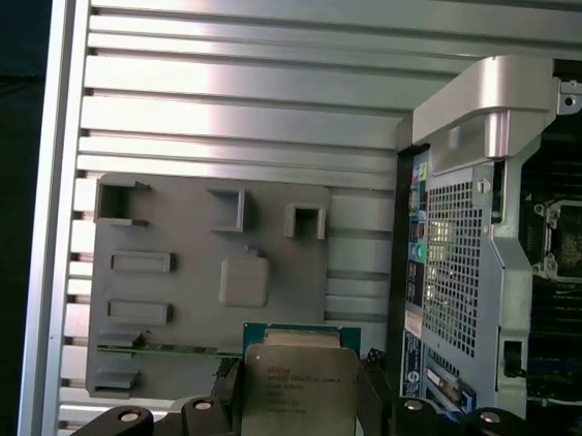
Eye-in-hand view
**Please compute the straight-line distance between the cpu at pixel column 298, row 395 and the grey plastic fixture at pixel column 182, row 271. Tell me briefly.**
They're about 25.0 cm apart.

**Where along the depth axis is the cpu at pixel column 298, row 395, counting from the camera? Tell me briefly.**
Approximately 15.3 cm.

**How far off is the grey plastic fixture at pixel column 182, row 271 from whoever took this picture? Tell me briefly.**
The depth is 37.9 cm.

